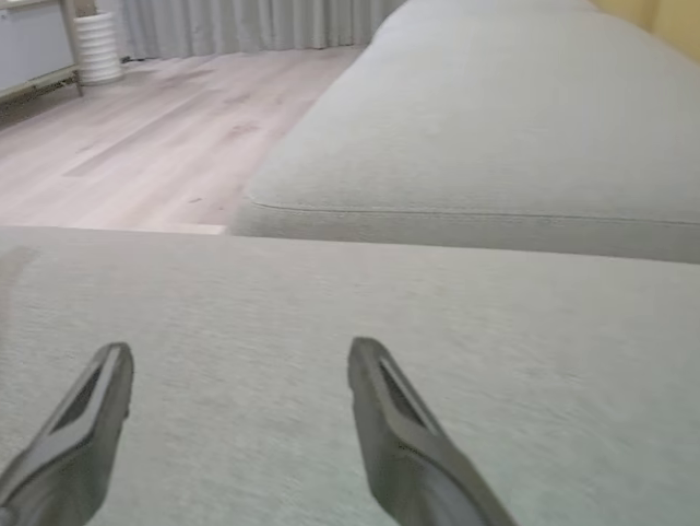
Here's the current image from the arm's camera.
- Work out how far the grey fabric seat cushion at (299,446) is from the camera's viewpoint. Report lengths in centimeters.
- Around 18 cm
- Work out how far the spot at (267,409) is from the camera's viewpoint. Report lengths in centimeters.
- Around 20 cm
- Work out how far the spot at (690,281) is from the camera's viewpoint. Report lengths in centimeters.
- Around 31 cm
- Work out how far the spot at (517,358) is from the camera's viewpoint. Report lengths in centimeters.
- Around 23 cm
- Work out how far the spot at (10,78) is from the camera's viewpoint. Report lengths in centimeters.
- Around 223 cm
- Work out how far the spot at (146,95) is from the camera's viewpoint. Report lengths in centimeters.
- Around 262 cm
